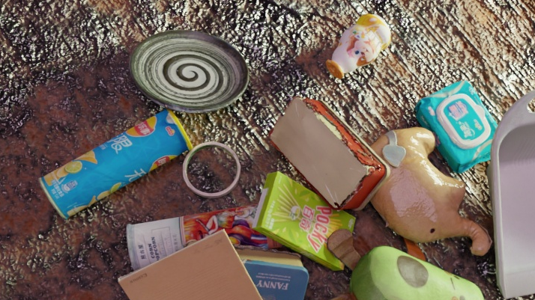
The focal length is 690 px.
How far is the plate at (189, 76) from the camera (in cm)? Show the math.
Edge pixels: (130, 71), (248, 72)
Physical size parallel to the image plane ≈ 17.7 cm
Apparent size = √((248 - 130)² + (72 - 71)²) = 118 px
Distance = focal length × physical size / apparent size = 690 × 17.7 / 118 = 103.5 cm
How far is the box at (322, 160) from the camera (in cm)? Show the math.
Edge pixels: (284, 113), (371, 196)
Physical size parallel to the image plane ≈ 17.2 cm
Apparent size = √((371 - 284)² + (196 - 113)²) = 120 px
Distance = focal length × physical size / apparent size = 690 × 17.2 / 120 = 98.9 cm
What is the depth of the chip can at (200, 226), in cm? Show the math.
Edge pixels: (130, 265), (277, 242)
Physical size parallel to the image plane ≈ 21.1 cm
Apparent size = √((277 - 130)² + (265 - 242)²) = 149 px
Distance = focal length × physical size / apparent size = 690 × 21.1 / 149 = 97.7 cm
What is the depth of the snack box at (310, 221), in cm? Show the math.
Edge pixels: (264, 183), (353, 231)
Physical size parallel to the image plane ≈ 14.2 cm
Apparent size = √((353 - 264)² + (231 - 183)²) = 101 px
Distance = focal length × physical size / apparent size = 690 × 14.2 / 101 = 97.0 cm
